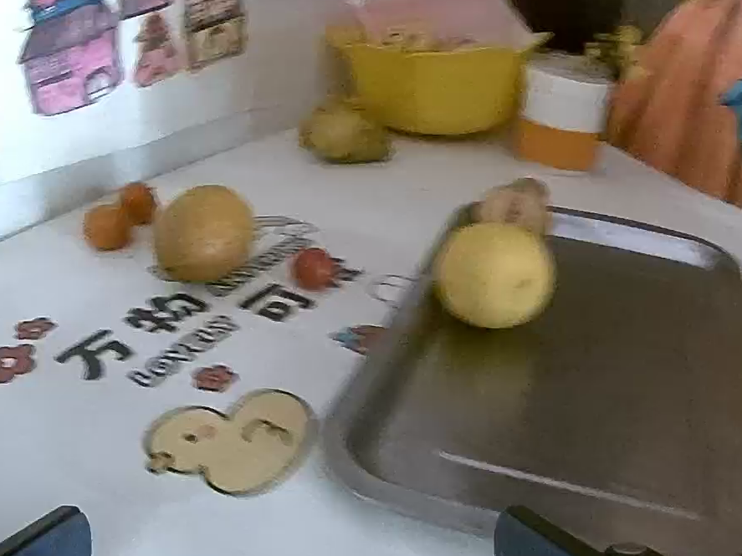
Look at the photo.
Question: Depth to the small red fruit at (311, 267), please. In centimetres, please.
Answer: about 34.2 centimetres

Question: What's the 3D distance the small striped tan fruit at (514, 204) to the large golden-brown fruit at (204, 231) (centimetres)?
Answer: about 19.3 centimetres

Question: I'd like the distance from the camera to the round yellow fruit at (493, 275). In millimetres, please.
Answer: about 278 millimetres

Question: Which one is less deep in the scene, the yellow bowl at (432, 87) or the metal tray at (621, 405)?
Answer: the metal tray

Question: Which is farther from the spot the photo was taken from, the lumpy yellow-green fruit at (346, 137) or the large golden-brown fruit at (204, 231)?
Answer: the lumpy yellow-green fruit

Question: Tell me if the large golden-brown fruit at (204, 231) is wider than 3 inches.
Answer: no

